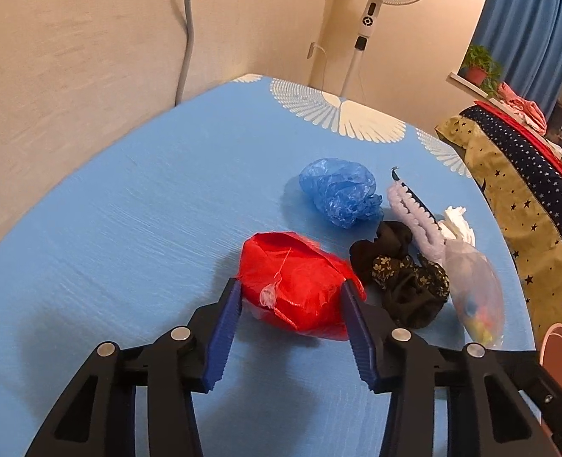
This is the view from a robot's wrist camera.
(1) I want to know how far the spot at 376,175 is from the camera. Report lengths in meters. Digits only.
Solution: 0.296
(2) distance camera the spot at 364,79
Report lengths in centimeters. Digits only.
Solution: 121.7
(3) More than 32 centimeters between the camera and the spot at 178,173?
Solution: nope
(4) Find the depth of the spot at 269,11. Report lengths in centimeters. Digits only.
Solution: 40.6
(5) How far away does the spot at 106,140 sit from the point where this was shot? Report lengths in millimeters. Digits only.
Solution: 205
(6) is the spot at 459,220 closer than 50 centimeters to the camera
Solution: yep
